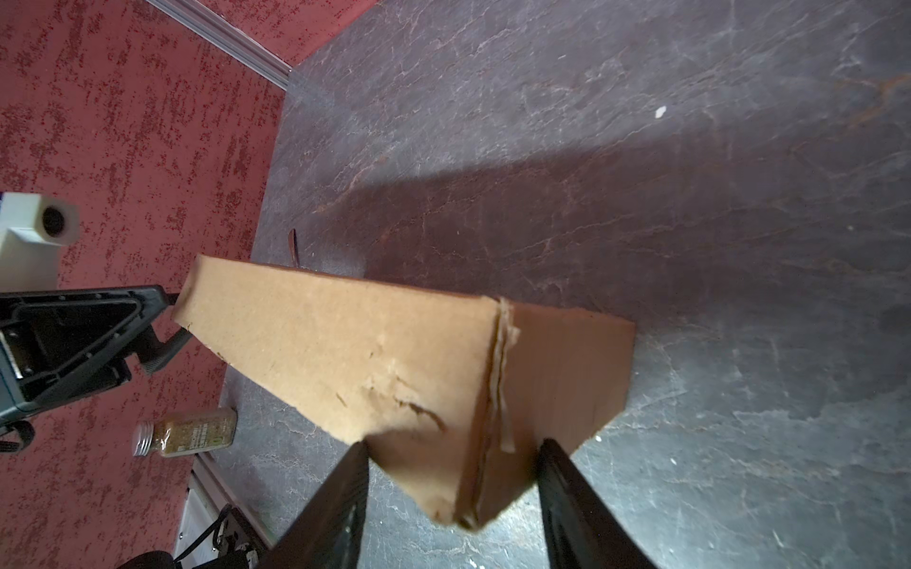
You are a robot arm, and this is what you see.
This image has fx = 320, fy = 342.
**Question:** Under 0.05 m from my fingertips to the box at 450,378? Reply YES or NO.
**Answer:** YES

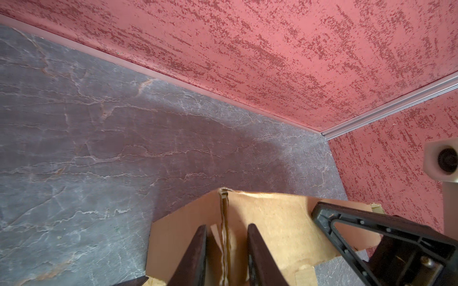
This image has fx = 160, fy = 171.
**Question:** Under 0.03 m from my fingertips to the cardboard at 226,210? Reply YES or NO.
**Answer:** YES

